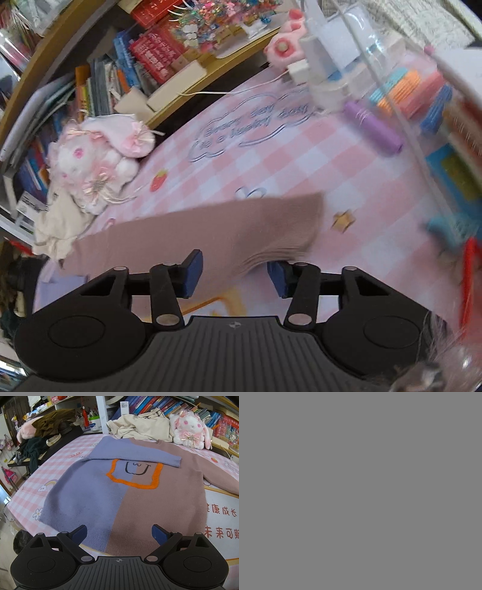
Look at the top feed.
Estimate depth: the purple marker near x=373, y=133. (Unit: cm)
around 16.0cm
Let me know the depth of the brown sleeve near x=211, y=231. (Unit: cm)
around 20.8cm
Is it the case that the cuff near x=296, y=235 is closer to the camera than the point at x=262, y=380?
no
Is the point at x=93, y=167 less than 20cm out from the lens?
no
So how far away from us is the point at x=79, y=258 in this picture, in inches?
around 14.0in
